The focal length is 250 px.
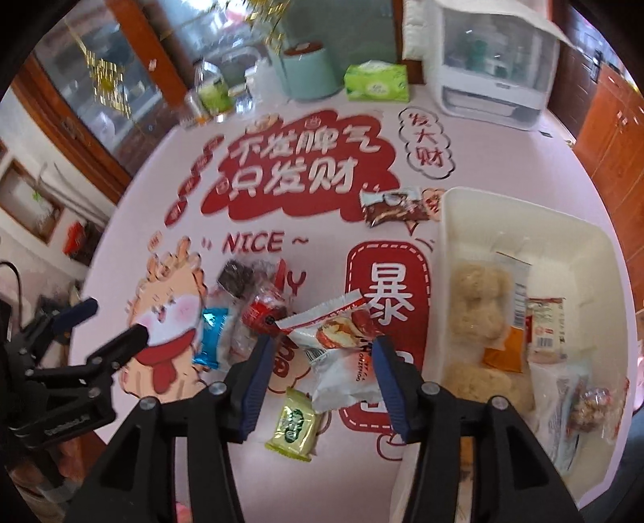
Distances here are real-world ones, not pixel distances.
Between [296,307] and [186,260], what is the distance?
7.68 inches

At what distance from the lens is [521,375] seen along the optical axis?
6.41 inches

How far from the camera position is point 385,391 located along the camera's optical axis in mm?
85

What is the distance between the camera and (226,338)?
0.818ft

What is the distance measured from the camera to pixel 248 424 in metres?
0.068

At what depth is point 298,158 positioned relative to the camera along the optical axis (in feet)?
1.194

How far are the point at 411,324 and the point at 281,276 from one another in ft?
0.503

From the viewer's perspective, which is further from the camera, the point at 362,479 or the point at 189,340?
the point at 189,340

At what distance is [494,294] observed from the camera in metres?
0.193

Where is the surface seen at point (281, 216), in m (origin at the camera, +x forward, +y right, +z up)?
(0.319, -0.055, 0.081)

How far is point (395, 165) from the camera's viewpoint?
1.048 ft

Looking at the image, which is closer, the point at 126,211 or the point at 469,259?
the point at 469,259

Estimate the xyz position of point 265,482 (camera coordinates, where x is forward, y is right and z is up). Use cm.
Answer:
(19.0, -6.2, -22.1)

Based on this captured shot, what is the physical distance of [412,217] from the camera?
0.900 ft

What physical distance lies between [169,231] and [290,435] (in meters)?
0.372

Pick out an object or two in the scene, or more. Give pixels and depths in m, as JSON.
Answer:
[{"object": "white bin", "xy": [455, 217], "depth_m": 0.215}, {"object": "brown packet", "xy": [393, 209], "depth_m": 0.271}, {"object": "green packet", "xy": [295, 423], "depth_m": 0.200}, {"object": "white-and-red packet", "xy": [342, 354], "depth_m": 0.190}]

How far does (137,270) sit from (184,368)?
0.220 metres

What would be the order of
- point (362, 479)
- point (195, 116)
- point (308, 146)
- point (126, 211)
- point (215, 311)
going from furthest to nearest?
point (195, 116), point (126, 211), point (308, 146), point (215, 311), point (362, 479)
